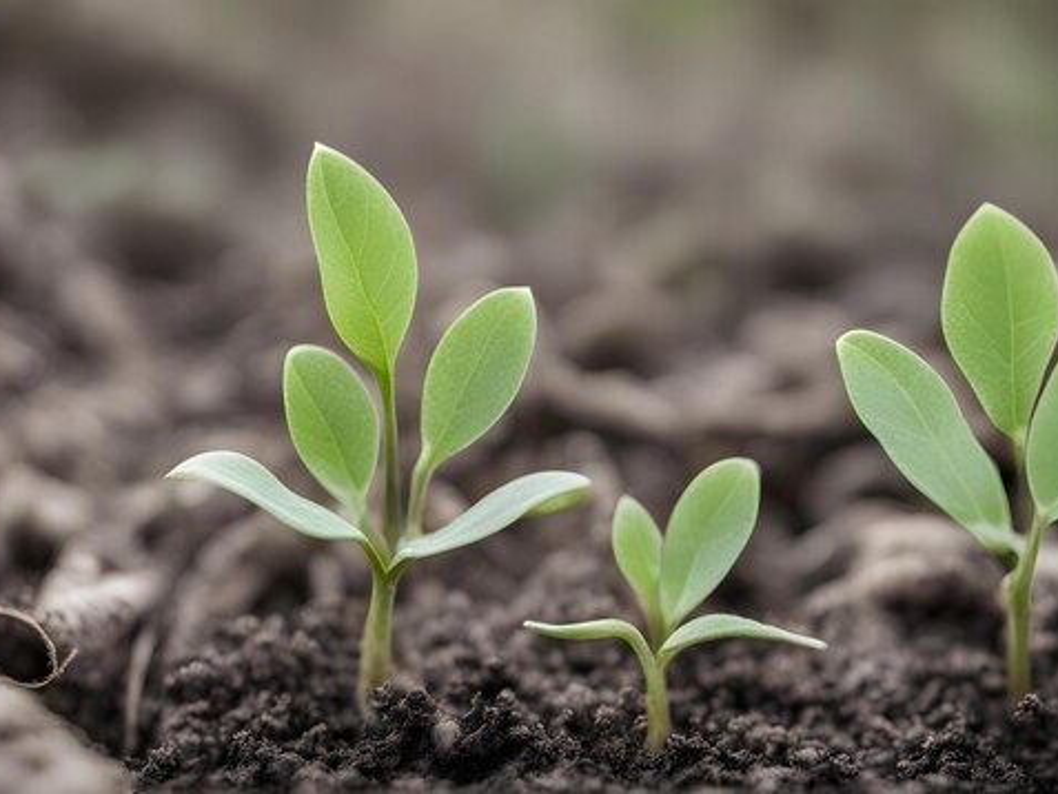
1. Measure the width of the green sprout at [351, 413] from the image. Answer in millimetres.
About 54 millimeters
2. Figure out the length of the green sprout at [351, 413]. Answer in millimetres.
About 80 millimeters
3. Depth to the green sprout at [351, 413], please. Answer in millimetres.
About 301 millimeters
